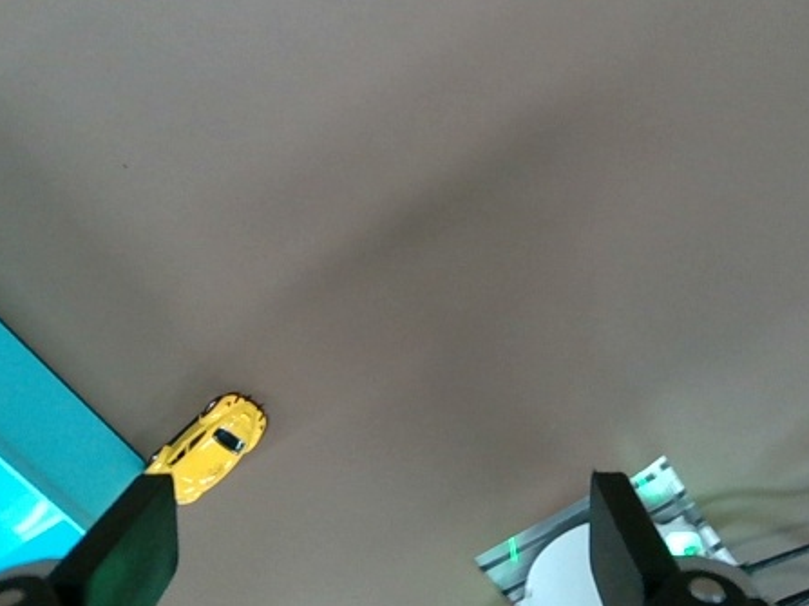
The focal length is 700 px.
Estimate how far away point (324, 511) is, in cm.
60.3
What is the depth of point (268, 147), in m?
0.481
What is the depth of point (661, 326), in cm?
56.2
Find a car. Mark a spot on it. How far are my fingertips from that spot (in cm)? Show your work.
Where the fingertips would meet: pixel (385, 484), depth ≈ 16.4 cm
Car: pixel (210, 445), depth ≈ 52.3 cm
Forward = object depth - fingertip depth = 52.3 - 16.4 = 35.9 cm
Right of the fingertips ≈ -15.3 cm
Down from the fingertips ≈ 10.7 cm
Straight-line distance = √(forward² + right² + down²) = √(35.9² + (-15.3)² + 10.7²) = 40.5 cm
